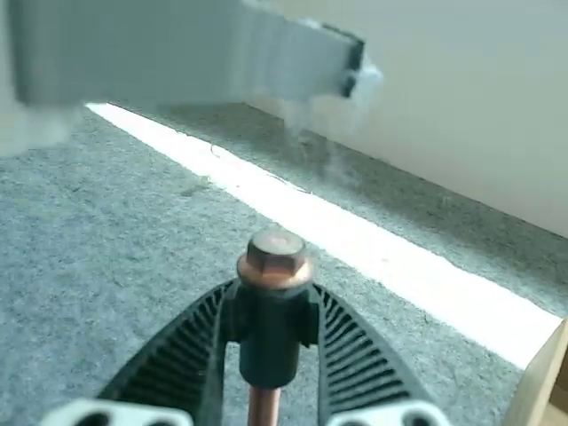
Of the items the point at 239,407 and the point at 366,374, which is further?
the point at 239,407

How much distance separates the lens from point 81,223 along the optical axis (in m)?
0.317

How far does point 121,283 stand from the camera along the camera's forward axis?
0.274 metres

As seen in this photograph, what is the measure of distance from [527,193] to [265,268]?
1.329 feet

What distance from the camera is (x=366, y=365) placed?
3.47 inches

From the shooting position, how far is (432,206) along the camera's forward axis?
42.3cm

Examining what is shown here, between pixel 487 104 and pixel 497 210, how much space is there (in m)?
0.114

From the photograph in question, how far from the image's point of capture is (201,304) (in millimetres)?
108

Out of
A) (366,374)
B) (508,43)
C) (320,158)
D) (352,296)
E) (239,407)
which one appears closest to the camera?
(366,374)

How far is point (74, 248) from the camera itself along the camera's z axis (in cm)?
29.4

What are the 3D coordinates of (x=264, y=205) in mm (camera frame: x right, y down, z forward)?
(-29, -8, 376)

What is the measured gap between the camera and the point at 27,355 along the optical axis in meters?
0.222

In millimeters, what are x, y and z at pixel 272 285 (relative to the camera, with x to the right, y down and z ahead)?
(-6, 19, 104)

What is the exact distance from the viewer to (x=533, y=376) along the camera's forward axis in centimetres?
22.8

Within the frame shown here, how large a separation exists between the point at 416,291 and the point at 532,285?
111 mm

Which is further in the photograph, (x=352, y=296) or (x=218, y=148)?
(x=218, y=148)

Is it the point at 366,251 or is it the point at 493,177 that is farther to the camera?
the point at 493,177

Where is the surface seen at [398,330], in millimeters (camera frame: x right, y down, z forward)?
(72, 81, 278)

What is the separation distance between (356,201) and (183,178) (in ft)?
0.573

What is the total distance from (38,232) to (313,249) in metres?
0.211

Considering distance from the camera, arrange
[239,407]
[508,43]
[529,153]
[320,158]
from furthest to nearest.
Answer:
[320,158] → [529,153] → [508,43] → [239,407]

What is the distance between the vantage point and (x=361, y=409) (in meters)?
0.077

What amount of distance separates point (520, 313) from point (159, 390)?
1.016ft
